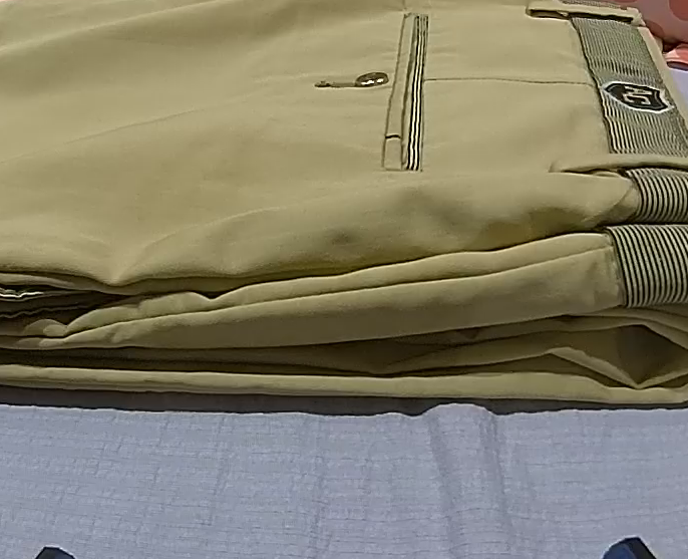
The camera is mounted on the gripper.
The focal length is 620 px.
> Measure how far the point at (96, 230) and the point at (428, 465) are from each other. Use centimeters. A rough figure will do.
About 9 cm
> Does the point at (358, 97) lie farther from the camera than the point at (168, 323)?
Yes
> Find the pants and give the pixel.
(224, 197)
